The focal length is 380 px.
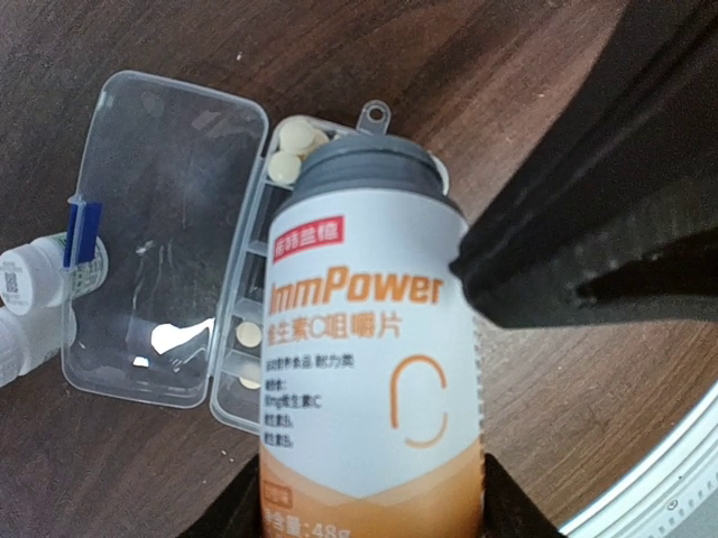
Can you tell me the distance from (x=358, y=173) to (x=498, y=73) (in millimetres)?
98

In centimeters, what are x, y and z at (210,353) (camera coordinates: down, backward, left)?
(3.3, -15.7, 7.1)

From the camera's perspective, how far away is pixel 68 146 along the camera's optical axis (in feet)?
0.442

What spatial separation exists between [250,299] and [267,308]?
7.6cm

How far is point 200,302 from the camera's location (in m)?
0.153

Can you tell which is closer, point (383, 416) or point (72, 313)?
point (383, 416)

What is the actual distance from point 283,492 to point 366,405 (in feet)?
0.079

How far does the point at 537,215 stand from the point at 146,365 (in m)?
0.181

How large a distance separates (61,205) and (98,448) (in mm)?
142

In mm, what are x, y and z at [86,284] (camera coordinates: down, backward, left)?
(1, -133, 123)

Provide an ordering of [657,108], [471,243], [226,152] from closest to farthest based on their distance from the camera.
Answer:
[657,108], [471,243], [226,152]

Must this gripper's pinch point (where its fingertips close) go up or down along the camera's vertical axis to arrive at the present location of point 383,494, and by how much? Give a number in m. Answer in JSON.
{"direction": "up", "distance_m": 0.017}

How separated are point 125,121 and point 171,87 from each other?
0.027 m

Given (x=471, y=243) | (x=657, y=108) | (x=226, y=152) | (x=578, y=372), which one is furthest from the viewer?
(x=578, y=372)

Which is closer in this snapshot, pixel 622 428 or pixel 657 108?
pixel 657 108

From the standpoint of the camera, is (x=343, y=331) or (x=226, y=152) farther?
(x=226, y=152)

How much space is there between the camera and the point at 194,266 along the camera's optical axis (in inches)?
5.88

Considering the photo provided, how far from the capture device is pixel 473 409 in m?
0.070

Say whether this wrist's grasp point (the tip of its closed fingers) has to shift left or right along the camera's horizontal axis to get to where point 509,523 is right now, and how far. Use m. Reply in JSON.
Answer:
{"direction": "right", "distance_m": 0.028}

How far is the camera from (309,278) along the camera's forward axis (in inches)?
2.86

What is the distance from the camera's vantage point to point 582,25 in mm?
128

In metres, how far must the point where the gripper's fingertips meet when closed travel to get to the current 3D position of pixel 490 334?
0.090

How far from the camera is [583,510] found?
0.622 feet

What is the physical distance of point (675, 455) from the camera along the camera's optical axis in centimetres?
18.4

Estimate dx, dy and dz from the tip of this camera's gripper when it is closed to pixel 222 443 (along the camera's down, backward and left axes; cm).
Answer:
(2.9, -7.6, 7.5)

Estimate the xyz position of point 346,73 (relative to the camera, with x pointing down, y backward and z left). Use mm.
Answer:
(-82, -134, 9)

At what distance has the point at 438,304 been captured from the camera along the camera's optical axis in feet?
0.233
